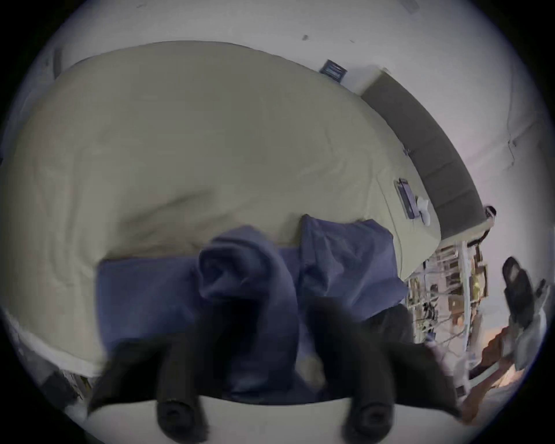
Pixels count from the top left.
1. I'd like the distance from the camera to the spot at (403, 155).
61.9 centimetres
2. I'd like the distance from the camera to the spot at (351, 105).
58.6 centimetres
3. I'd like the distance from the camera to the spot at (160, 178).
14.9 centimetres
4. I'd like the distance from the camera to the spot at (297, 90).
38.3 centimetres
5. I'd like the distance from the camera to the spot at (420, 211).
51.8 centimetres
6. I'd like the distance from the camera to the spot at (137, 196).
13.1 centimetres
